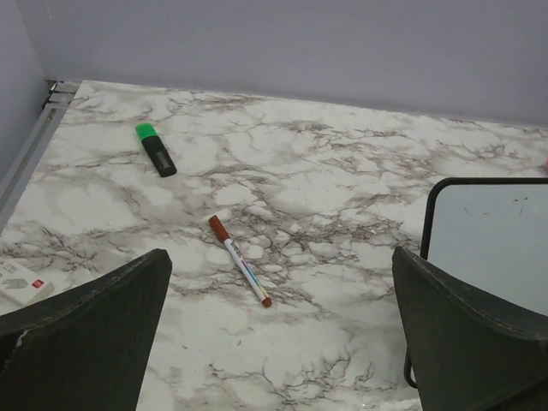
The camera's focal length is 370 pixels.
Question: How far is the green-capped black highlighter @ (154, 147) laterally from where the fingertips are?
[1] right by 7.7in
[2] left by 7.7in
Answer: 2

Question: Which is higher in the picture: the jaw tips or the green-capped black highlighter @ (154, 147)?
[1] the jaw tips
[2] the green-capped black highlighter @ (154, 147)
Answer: 2

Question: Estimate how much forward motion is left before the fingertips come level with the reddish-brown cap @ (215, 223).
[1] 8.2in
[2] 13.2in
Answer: 1

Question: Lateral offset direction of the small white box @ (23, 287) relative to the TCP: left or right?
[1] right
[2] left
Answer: 2

